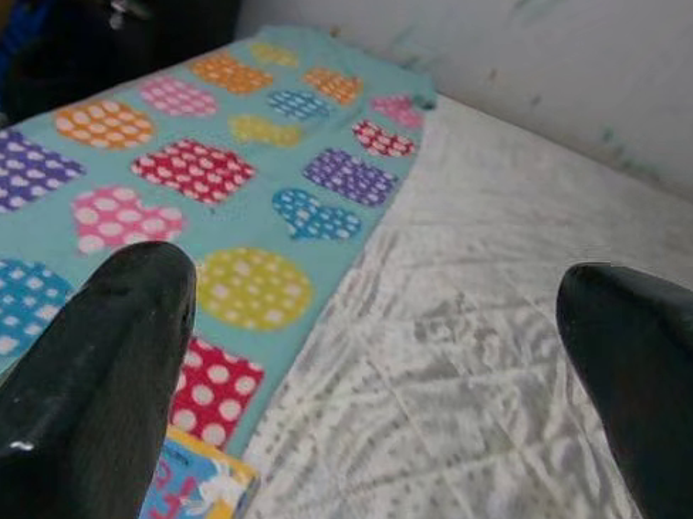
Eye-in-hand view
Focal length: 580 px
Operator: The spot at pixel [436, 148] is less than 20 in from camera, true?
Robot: no
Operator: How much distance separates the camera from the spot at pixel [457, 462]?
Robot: 21.3 in
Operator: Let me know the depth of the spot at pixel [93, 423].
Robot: 2.4 in
